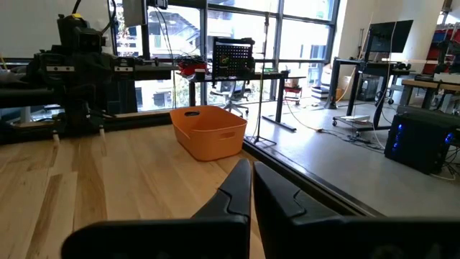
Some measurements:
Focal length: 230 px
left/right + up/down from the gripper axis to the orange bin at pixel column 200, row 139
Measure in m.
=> left by 0.084 metres; down by 0.139 metres
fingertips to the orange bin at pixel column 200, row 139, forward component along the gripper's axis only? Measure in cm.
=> about 36.5 centimetres
